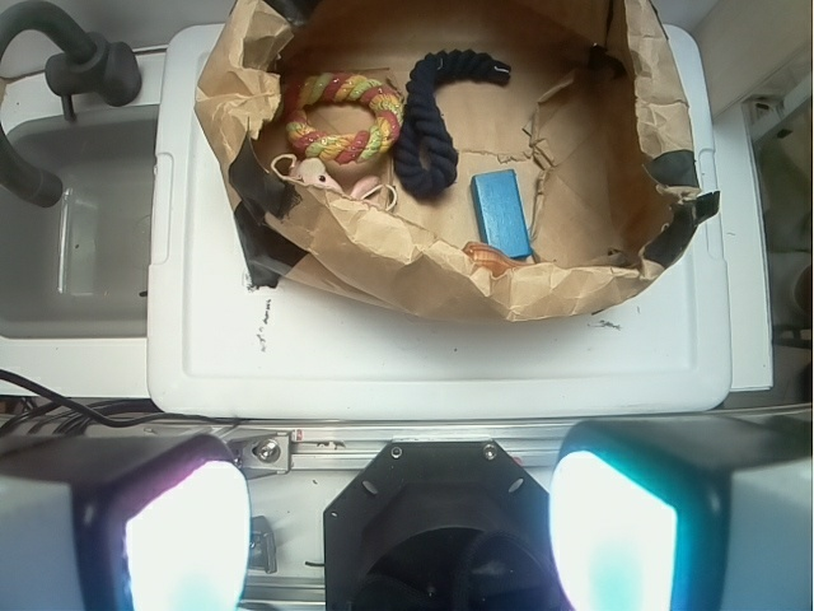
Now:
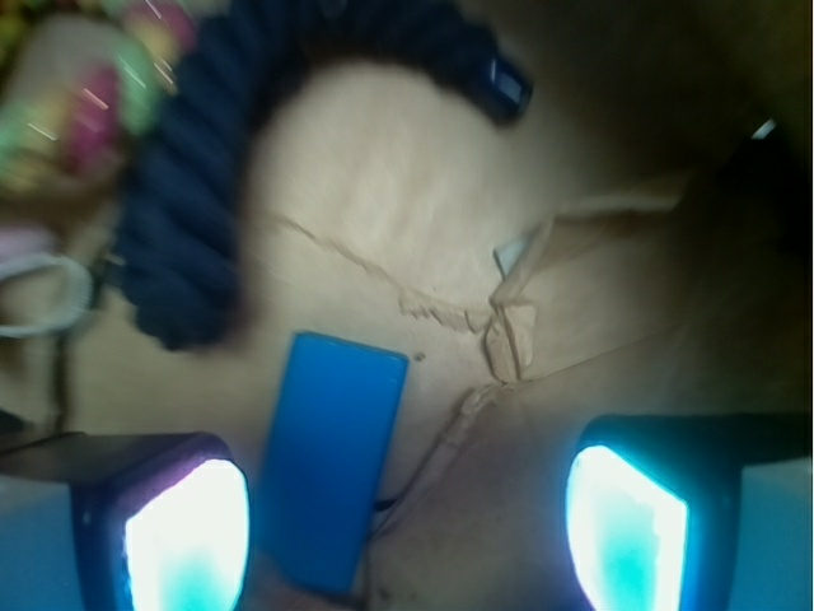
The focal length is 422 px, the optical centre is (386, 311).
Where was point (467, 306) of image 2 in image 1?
[522, 150]
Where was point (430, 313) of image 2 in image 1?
[510, 159]
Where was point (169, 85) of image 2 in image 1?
[401, 113]
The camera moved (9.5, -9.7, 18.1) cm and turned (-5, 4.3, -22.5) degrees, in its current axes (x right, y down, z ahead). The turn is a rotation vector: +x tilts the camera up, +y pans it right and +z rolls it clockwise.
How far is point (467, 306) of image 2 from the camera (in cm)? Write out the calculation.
In image 1: (522, 150)
Lens distortion: small
Corrected for the turn = (522, 150) rotated by (5, -4.3, 22.5) degrees = (550, 172)
Shift in y = 172 - 306 = -134 px
Pixels from centre = 172 - 311 = -139 px
Depth = (focal length · move down - pixels from centre · move ahead) / shift = (422 · (-9.7) - (-139) · 18.1) / (-134) = (-4093.4 - (-2515.9)) / (-134) = -1577.5 / (-134) = 11.8 cm
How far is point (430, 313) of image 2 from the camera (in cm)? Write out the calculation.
In image 1: (510, 159)
Lens distortion: small
Corrected for the turn = (510, 159) rotated by (5, -4.3, 22.5) degrees = (536, 175)
Shift in y = 175 - 313 = -138 px
Pixels from centre = 175 - 311 = -136 px
Depth = (focal length · move down - pixels from centre · move ahead) / shift = (422 · (-9.7) - (-136) · 18.1) / (-138) = (-4093.4 - (-2461.6)) / (-138) = -1631.8 / (-138) = 11.8 cm
